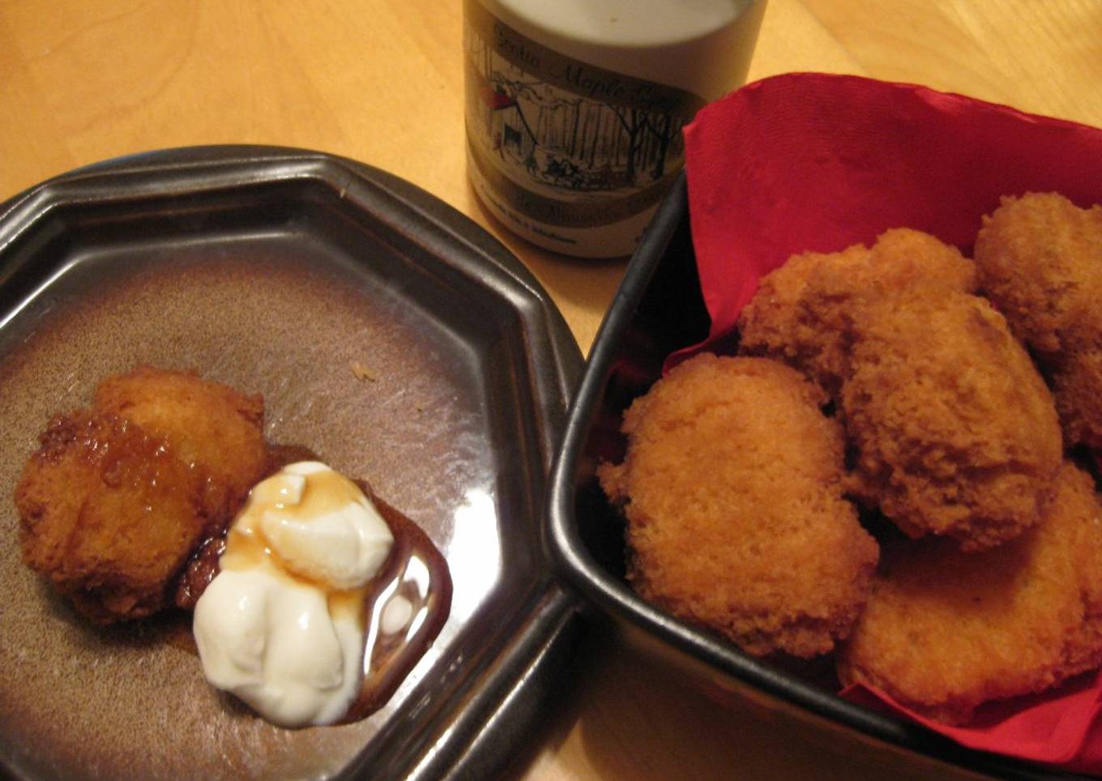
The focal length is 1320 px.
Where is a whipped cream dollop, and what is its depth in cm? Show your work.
Position in the image: (294, 596)
Opposite edges: (268, 719), (321, 464)
Size in the image = sqrt((321 - 268)**2 + (719 - 464)**2) = 260 px
Physical size ~ 6.0 cm
Depth = focal length * physical size / size in the image = 1320 * 6.0 / 260 = 30.5 cm
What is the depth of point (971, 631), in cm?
25.4
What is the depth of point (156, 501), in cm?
30.6
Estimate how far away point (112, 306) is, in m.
0.353
